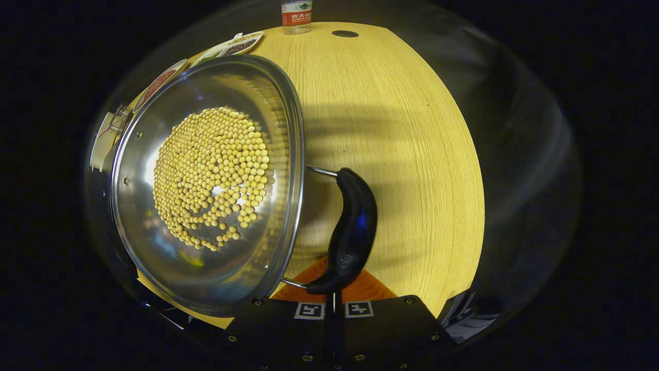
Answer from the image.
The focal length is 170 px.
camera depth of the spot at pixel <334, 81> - 0.165 meters
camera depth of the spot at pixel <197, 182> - 0.138 meters
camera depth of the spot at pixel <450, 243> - 0.142 meters
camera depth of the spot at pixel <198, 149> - 0.142 meters
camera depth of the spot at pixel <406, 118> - 0.160 meters
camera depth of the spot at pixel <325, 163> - 0.151 meters
